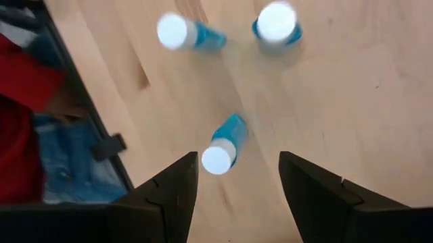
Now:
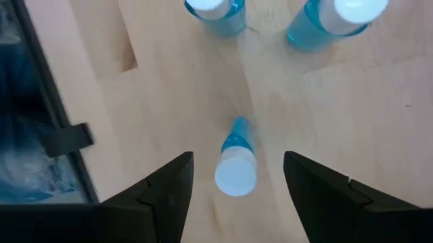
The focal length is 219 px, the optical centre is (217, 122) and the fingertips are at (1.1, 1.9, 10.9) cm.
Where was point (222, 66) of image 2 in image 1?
[213, 75]
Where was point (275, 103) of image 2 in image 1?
[261, 100]
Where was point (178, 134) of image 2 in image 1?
[187, 135]
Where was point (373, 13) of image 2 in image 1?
[287, 30]
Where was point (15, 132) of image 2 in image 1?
[73, 145]
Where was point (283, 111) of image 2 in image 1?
[268, 105]
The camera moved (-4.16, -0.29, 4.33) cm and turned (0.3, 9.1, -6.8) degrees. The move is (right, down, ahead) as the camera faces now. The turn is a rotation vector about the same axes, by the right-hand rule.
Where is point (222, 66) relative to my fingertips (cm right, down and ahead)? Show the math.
Same point in image 1: (213, 75)
Lens distortion: small
With the camera's turn undone = (213, 75) rotated by (-0.3, -9.1, 6.8) degrees = (184, 73)
Shift in x = 184 - 222 = -38 px
Pixels from centre = 184 - 217 = -33 px
Depth = (focal length * move right - pixels from centre * move ahead) / shift = (219 * (-4.16) - (-33) * 4.33) / (-38) = (-911.04 - (-142.89)) / (-38) = -768.15 / (-38) = 20.2 cm
Right of the camera = (x - centre x) * depth / focal length = (222 - 217) * 20.2 / 219 = 0.5 cm
Down from the camera = (y - centre y) * depth / focal length = (66 - 122) * 20.2 / 219 = -5.2 cm
From the fingertips = (right, down, depth) - fingertips = (0.5, -5.2, 20.2) - (1.1, 1.9, 10.9) = (-0.6, -7.1, 9.3) cm
If I closed now, would that point be between the fingertips? no
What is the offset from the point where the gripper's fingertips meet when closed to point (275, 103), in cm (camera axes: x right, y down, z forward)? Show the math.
Same point in image 1: (261, 100)
Lens distortion: small
With the camera's turn undone = (261, 100) rotated by (-0.3, -9.1, 6.8) degrees = (228, 105)
Shift in x = 228 - 275 = -47 px
Pixels from centre = 228 - 217 = 11 px
Depth = (focal length * move right - pixels from centre * move ahead) / shift = (219 * (-4.16) - 11 * 4.33) / (-47) = (-911.04 - 47.63) / (-47) = -958.67 / (-47) = 20.4 cm
Right of the camera = (x - centre x) * depth / focal length = (275 - 217) * 20.4 / 219 = 5.4 cm
Down from the camera = (y - centre y) * depth / focal length = (103 - 122) * 20.4 / 219 = -1.8 cm
From the fingertips = (right, down, depth) - fingertips = (5.4, -1.8, 20.4) - (1.1, 1.9, 10.9) = (4.3, -3.7, 9.5) cm
If I closed now, would that point be between the fingertips? no
